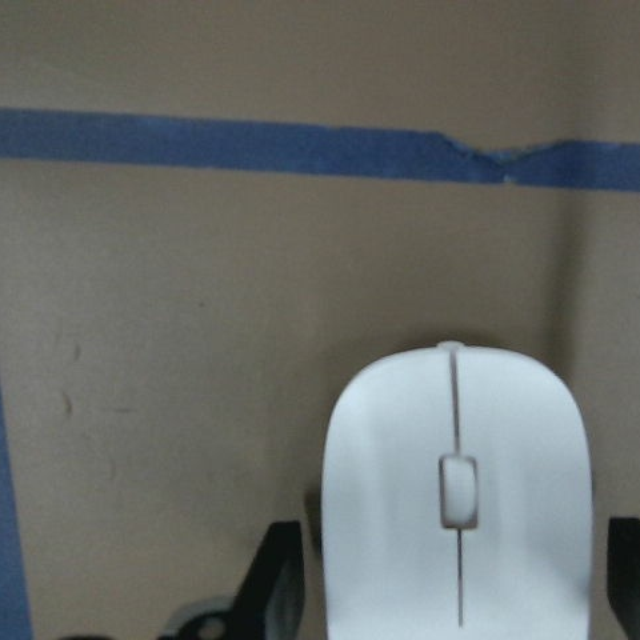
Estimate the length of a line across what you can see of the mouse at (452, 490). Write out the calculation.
Real span ≈ 5.6 cm
Opposite edges: (322, 490), (591, 490)
Apparent span = 591 - 322 = 269 px
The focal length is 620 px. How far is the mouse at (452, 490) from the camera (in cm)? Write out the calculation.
Distance from the camera = focal length · real span / apparent span = 620 · 5.6 / 269 = 12.9 cm
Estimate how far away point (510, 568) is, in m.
0.13
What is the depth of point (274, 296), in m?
0.14
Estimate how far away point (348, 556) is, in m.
0.13
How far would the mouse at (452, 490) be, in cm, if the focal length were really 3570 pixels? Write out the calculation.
Distance from the camera = focal length · real span / apparent span = 3570 · 5.6 / 269 = 74.3 cm
